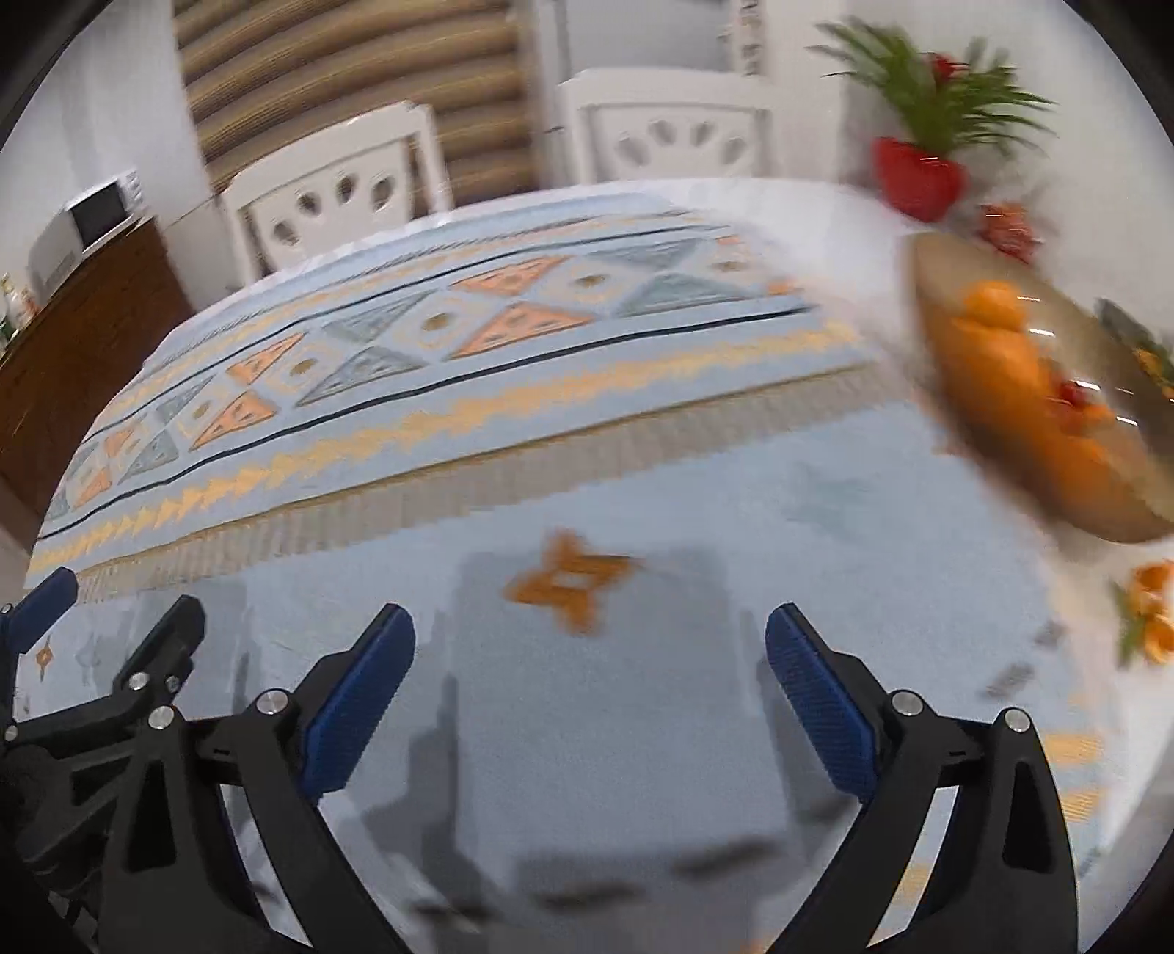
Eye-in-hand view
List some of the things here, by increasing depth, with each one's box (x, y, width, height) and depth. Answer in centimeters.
1. blue patterned tablecloth: [19, 196, 1081, 758]; 19.0 cm
2. white wooden chair: [561, 68, 218, 116]; 51.4 cm
3. white wooden chair: [222, 102, 230, 182]; 51.7 cm

